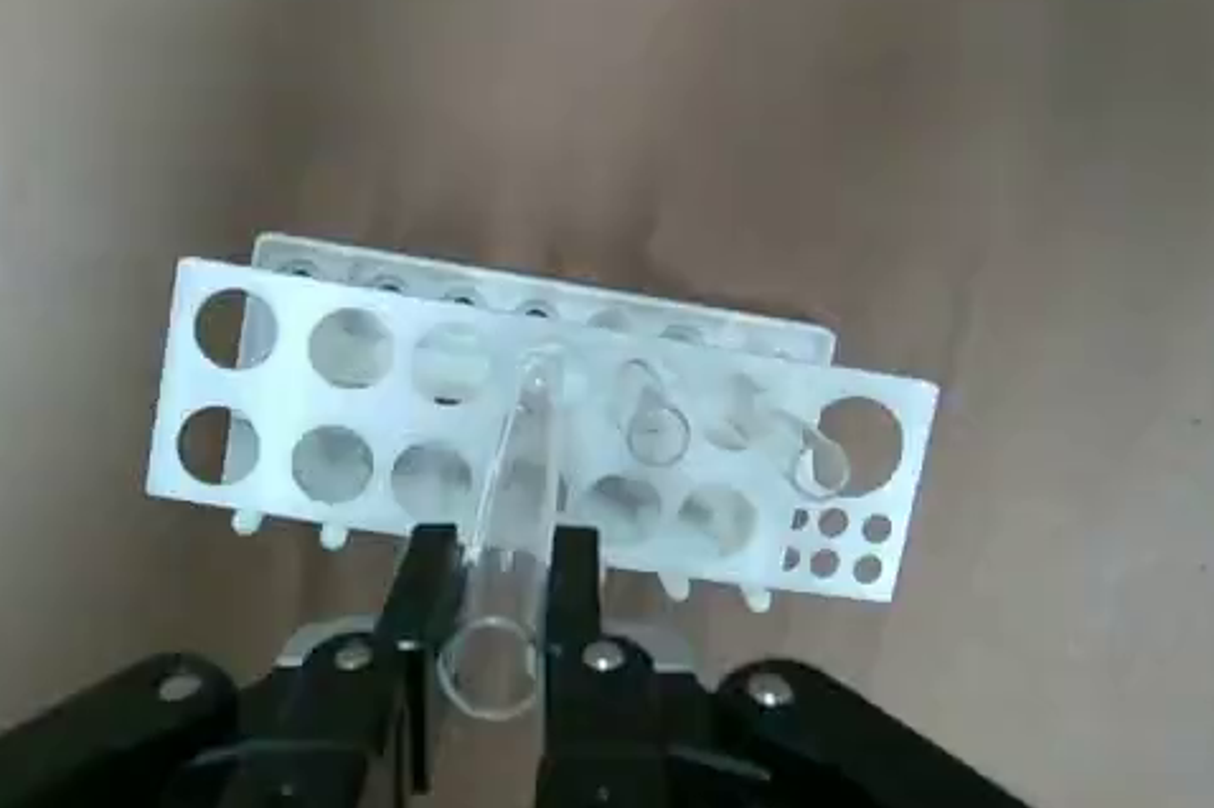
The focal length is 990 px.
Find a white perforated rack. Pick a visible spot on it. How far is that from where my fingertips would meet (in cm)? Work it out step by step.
Where the fingertips would meet: pixel (508, 579), depth ≈ 15.6 cm
White perforated rack: pixel (366, 397), depth ≈ 27.5 cm
Ahead = object depth − fingertip depth = 27.5 − 15.6 = 11.9 cm
Right of the fingertips ≈ -4.6 cm
Down from the fingertips ≈ -1.2 cm
Distance = √(ahead² + right² + down²) = √(11.9² + (-4.6)² + (-1.2)²) = 12.8 cm
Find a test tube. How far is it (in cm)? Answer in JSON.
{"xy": [491, 651], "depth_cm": 13.1}
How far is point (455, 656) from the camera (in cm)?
13.1
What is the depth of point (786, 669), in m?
0.105
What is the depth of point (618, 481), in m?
0.286
